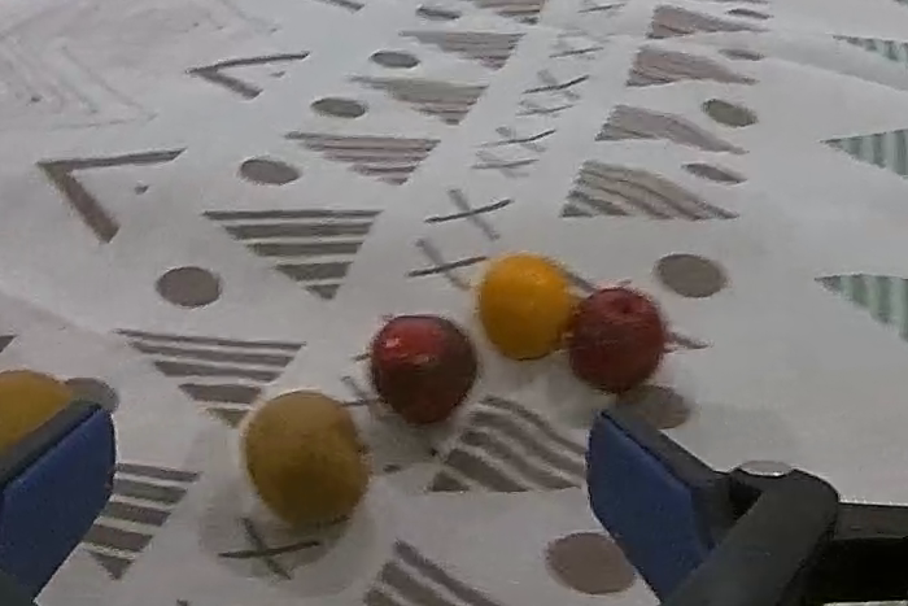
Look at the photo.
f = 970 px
From the loose fruit at pixel (x=427, y=369) to the tablecloth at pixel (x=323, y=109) it is 143 millimetres.
Edge to edge, the loose fruit spans 25 millimetres.
The estimated depth of the tablecloth from the camera is 333 millimetres.
